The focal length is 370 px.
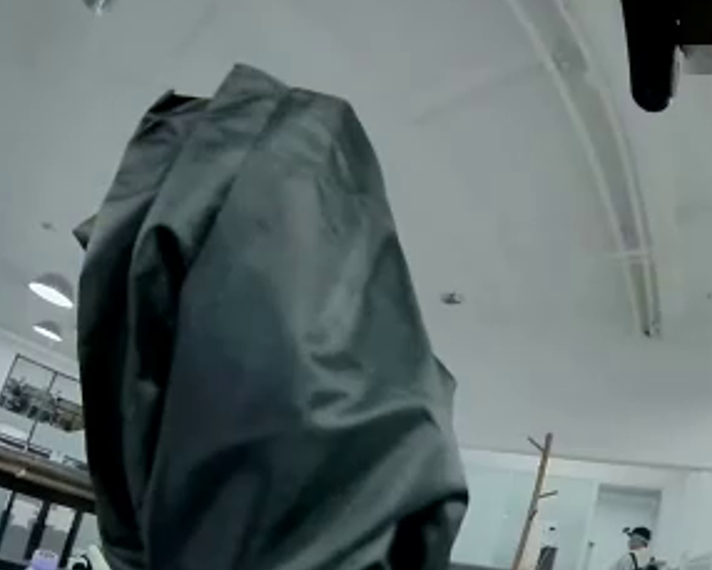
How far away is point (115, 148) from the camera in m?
3.214

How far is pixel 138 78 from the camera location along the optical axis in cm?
265.6

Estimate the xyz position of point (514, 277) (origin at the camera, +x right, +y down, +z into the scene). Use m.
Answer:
(1.585, -0.122, 3.830)

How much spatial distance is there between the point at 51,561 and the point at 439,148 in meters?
3.168

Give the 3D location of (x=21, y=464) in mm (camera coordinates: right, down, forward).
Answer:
(-671, 318, 505)

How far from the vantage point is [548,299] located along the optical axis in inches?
154.49

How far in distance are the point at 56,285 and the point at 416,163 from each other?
3.585 m

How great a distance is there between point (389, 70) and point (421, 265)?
6.523ft

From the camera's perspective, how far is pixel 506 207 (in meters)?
3.225

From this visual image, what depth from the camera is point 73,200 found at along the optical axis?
148.00 inches

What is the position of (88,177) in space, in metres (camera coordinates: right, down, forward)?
(-2.744, -1.321, 3.503)

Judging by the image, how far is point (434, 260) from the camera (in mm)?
3938

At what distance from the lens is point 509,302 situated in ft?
13.626

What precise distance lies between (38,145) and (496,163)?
13.673 ft

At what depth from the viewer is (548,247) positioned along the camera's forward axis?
3406 millimetres

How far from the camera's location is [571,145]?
2.607 m
